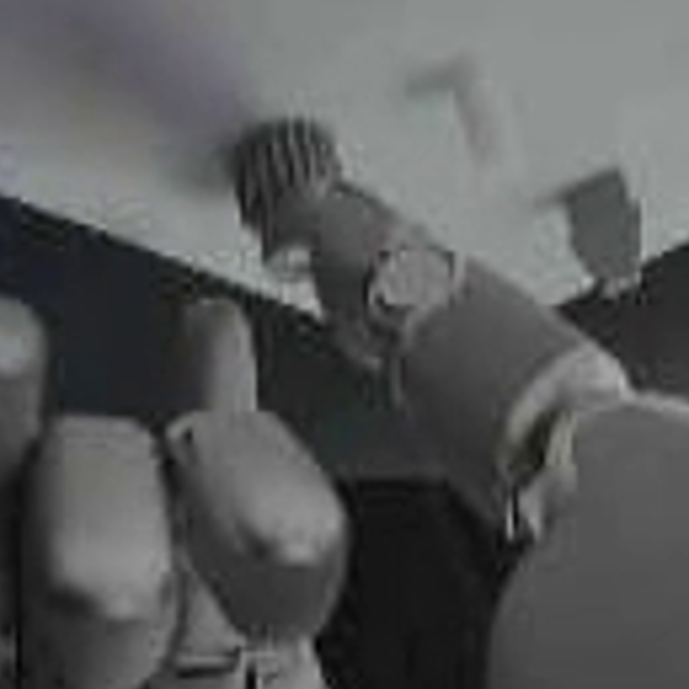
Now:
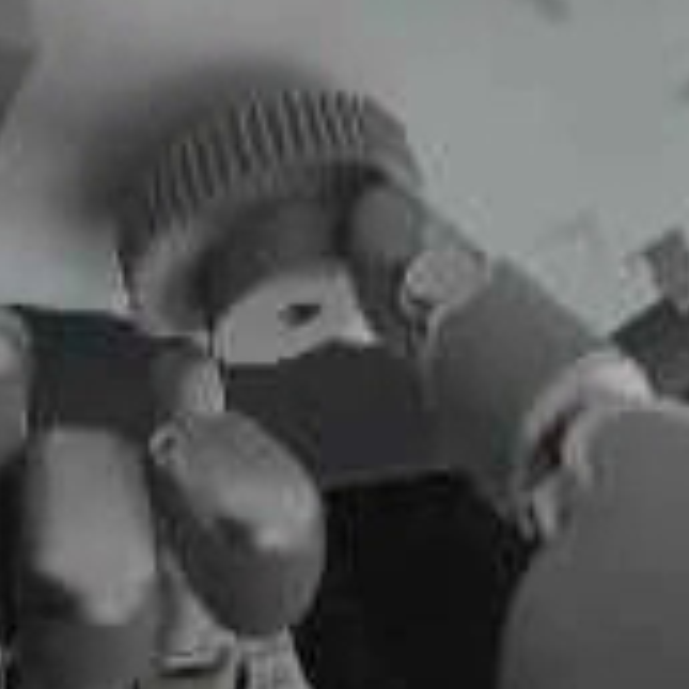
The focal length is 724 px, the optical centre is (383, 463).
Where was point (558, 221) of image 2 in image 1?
[412, 65]
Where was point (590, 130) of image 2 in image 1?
out of view
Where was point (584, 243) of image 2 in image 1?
[464, 138]
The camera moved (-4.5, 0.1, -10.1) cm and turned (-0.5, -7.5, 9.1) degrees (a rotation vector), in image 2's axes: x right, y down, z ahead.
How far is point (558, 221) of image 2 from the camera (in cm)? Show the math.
In image 1: (412, 65)
Lens distortion: too large to triangulate
Depth by eye ≈ 22.7 cm
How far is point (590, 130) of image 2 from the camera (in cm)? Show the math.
In image 1: out of view, so can't triangulate
Depth by eye ≈ 18.5 cm
